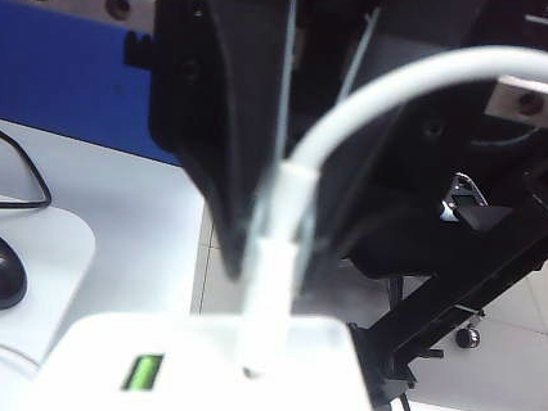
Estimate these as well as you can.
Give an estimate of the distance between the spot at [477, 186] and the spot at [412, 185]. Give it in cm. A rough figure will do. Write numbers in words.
one hundred fifty-four centimetres
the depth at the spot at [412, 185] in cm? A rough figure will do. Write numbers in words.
fourteen centimetres
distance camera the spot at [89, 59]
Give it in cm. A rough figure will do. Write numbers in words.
seventy-one centimetres
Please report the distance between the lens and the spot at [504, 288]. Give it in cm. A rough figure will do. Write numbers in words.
forty-seven centimetres
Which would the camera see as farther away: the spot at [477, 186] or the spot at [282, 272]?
the spot at [477, 186]
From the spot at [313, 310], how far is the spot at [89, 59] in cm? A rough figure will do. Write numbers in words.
one hundred seventeen centimetres
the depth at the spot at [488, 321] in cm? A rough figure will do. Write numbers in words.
one hundred ninety-two centimetres
